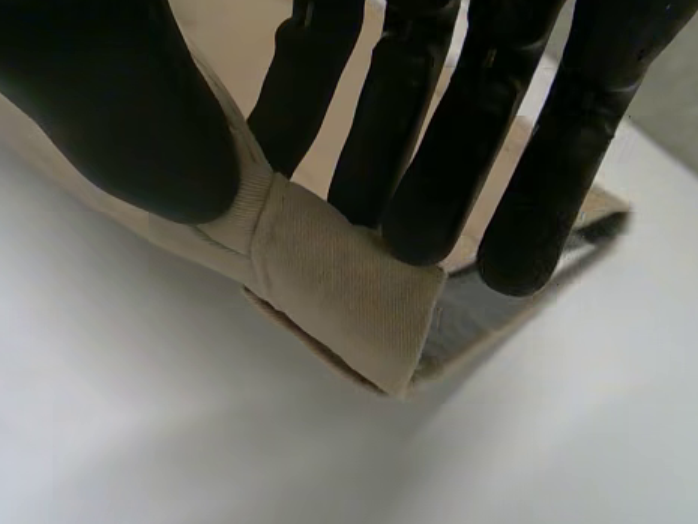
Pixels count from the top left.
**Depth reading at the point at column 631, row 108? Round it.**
approximately 0.63 meters

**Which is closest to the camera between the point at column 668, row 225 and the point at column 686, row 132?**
the point at column 668, row 225

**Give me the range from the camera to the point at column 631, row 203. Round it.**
approximately 0.50 meters

